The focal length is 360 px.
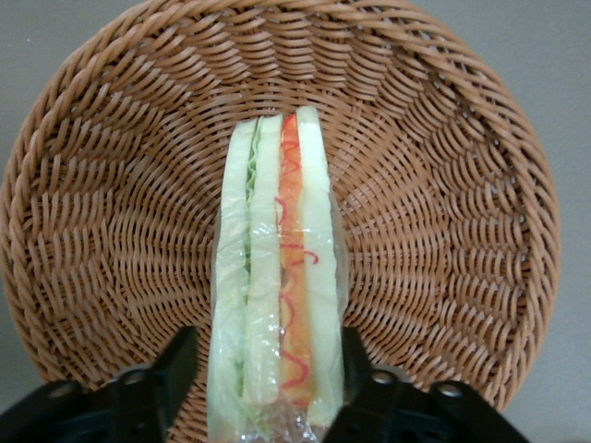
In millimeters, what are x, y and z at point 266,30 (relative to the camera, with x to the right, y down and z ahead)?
(-16, -97, 176)

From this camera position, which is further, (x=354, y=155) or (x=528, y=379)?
(x=528, y=379)

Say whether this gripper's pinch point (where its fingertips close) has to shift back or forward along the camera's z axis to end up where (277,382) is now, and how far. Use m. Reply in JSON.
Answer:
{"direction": "back", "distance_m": 0.042}

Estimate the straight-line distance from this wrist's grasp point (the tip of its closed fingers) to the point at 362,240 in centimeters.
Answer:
9.0

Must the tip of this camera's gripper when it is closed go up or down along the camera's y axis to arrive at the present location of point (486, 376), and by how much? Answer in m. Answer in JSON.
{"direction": "down", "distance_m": 0.031}

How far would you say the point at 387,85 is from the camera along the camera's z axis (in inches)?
7.43

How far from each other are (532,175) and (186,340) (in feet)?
0.572

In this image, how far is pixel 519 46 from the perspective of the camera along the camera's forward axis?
0.212m

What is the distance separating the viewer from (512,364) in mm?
188

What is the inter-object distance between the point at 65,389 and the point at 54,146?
5.11 inches

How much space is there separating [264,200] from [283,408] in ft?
0.257

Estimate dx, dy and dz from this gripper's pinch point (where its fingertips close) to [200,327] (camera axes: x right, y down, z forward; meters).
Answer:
(-0.053, 0.015, 0.077)

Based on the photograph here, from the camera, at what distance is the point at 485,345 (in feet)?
0.663

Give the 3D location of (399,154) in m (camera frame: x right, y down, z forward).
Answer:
(0.060, -0.042, 0.210)

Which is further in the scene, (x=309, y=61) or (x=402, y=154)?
(x=402, y=154)

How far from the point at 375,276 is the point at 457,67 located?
0.410 ft

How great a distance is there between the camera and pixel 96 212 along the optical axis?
0.719ft

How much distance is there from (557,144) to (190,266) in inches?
9.64

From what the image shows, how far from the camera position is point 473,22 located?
210 mm

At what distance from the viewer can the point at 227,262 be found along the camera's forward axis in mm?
142

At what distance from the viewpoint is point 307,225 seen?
0.144m

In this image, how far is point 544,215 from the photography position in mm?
172

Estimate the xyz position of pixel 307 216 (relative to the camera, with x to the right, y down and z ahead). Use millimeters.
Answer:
(4, -4, 146)

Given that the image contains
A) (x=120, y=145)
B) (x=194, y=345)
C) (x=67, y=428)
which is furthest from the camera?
(x=120, y=145)

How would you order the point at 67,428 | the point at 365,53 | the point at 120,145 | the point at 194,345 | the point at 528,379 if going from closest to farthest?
the point at 67,428 → the point at 194,345 → the point at 365,53 → the point at 120,145 → the point at 528,379

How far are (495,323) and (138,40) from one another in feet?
0.769
